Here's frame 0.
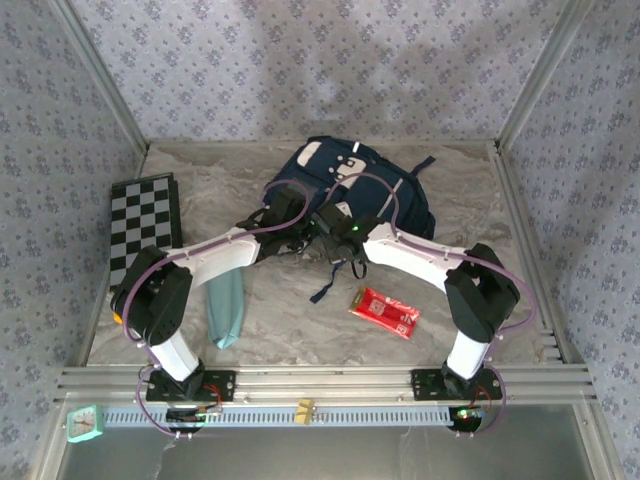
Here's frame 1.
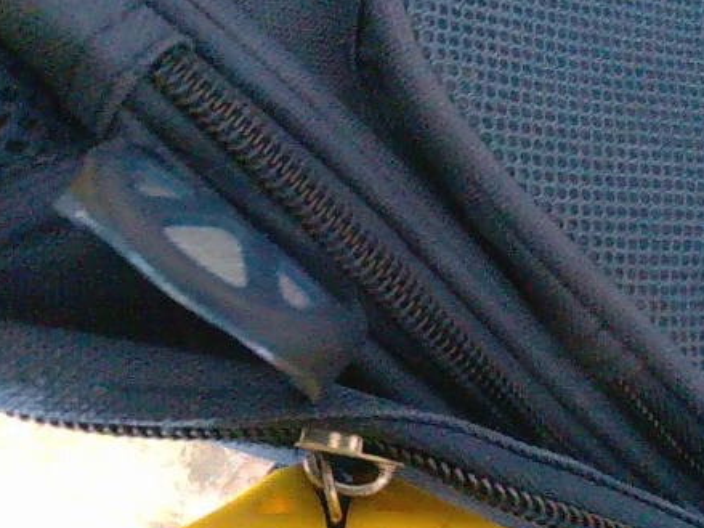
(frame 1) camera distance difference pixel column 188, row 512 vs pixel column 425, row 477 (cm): 9.5
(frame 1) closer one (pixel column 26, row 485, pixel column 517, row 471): pixel column 517, row 471
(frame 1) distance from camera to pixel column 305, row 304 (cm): 7.3
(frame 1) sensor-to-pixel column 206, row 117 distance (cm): 7.9
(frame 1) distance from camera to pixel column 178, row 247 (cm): 6.6
